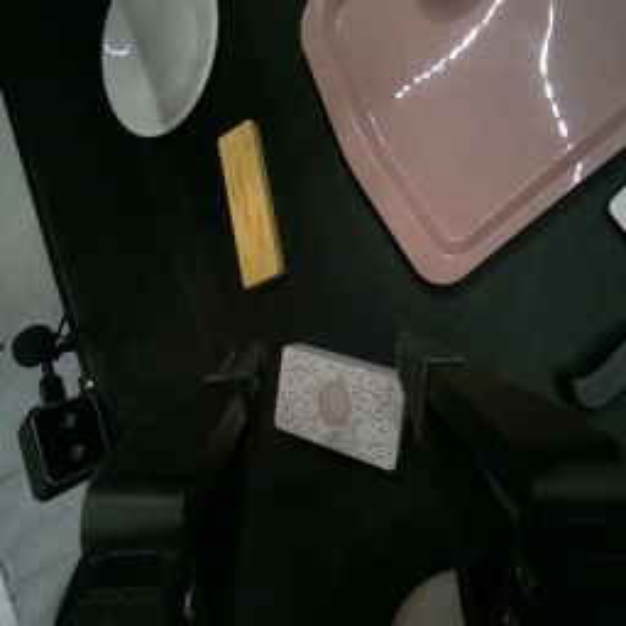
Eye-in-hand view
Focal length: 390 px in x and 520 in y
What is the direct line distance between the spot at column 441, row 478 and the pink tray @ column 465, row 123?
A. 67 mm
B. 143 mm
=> B
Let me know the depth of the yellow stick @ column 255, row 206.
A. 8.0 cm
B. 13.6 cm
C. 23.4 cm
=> C
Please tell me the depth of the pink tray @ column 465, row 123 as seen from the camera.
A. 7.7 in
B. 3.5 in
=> A
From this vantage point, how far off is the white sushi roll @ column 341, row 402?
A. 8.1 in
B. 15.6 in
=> A
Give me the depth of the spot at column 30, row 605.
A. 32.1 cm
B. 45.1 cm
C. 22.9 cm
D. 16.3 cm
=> B
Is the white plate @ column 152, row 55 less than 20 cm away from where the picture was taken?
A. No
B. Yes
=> A
